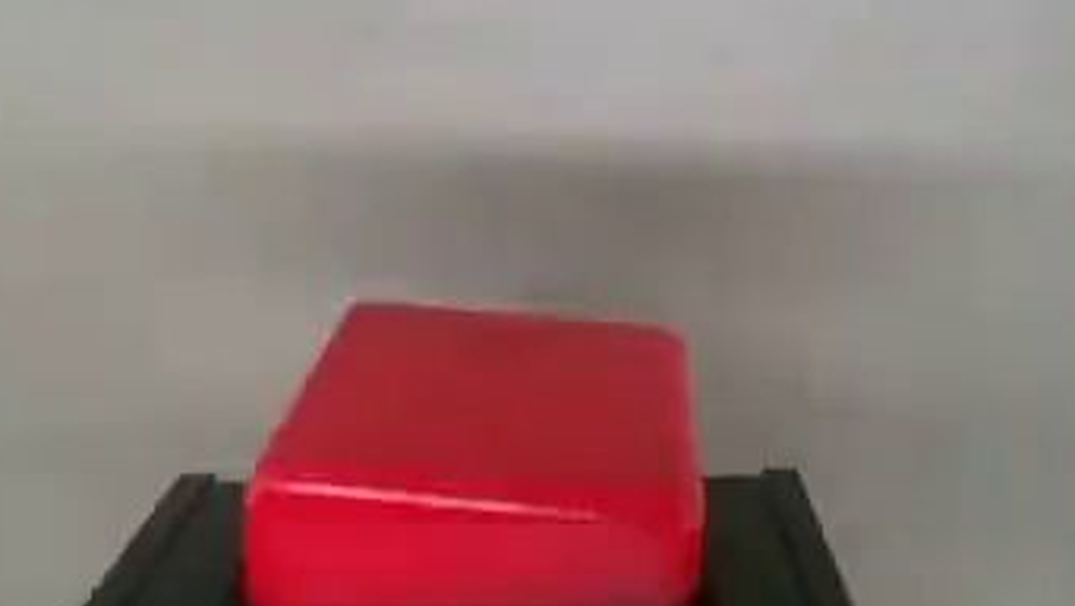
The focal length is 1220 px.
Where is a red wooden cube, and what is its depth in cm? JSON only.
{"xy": [471, 547], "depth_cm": 11.7}
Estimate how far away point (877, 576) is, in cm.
28.0
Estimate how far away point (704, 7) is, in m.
0.270
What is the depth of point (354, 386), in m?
0.140
